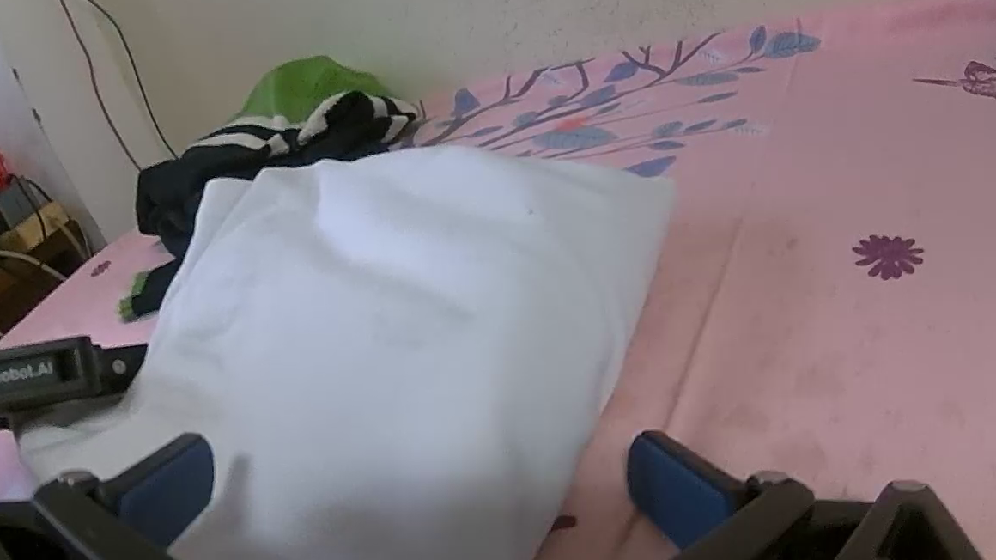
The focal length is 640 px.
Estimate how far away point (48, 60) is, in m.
0.690
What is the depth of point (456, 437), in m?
0.122
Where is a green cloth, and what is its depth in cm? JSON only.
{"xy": [294, 88], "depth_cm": 54.3}
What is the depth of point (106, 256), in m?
0.592
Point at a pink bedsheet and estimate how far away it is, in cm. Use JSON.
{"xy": [871, 301], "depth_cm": 16.2}
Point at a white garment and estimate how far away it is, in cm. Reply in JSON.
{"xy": [395, 340], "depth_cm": 14.2}
